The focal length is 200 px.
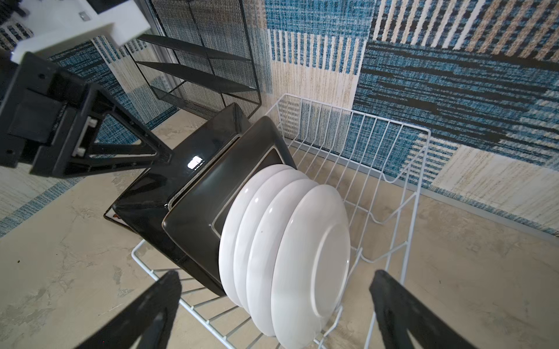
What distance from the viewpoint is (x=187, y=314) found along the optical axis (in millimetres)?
329

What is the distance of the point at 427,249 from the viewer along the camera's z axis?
359 millimetres

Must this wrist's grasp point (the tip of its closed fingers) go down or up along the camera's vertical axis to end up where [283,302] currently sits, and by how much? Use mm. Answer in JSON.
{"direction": "down", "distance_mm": 74}

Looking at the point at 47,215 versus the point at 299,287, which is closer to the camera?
the point at 299,287

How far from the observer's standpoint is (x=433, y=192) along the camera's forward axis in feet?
1.460

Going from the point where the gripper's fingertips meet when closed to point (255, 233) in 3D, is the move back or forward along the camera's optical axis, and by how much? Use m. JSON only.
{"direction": "forward", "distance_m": 0.122}

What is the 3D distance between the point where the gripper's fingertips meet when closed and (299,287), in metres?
0.131

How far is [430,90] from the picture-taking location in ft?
1.132

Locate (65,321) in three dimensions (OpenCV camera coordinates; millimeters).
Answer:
(-362, 240, 335)

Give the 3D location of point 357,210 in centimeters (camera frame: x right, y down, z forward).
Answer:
(17.2, 7.5, 41.7)

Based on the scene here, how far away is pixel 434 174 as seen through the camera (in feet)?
1.416

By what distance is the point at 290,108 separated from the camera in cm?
53.4

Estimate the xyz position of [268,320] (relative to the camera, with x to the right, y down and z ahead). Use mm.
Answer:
(-9, 149, 210)

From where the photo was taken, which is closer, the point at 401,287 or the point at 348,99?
the point at 401,287

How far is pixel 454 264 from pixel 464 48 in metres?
0.327

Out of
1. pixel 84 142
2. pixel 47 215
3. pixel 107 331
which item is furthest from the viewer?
pixel 47 215

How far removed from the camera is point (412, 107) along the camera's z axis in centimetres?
37.5

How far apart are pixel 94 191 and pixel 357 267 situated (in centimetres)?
65.0

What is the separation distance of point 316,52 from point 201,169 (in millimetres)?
330

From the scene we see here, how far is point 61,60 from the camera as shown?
0.492m

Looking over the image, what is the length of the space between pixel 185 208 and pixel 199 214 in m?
0.015

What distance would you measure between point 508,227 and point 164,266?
66.0 centimetres

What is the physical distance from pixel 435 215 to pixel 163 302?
19.12 inches

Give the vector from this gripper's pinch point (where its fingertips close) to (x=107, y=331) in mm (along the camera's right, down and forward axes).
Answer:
(-52, -4, -33)

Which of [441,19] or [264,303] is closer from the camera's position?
[264,303]

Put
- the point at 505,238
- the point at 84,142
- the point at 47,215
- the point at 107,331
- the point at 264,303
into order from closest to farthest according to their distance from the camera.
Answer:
the point at 107,331, the point at 84,142, the point at 264,303, the point at 505,238, the point at 47,215

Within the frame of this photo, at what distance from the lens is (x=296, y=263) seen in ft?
0.675
